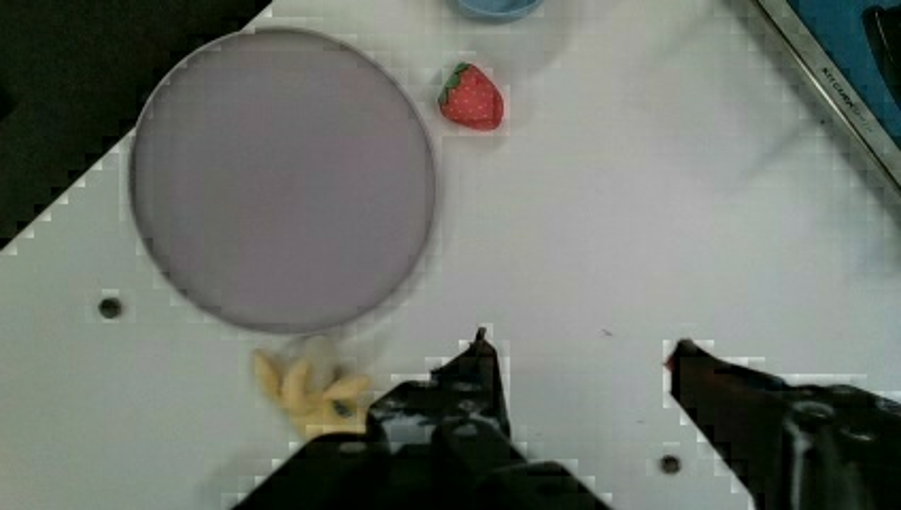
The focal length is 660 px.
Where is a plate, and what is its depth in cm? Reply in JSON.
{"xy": [281, 177], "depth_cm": 54.7}
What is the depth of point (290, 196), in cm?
54.7
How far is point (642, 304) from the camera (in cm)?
56.0
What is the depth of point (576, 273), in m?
0.559
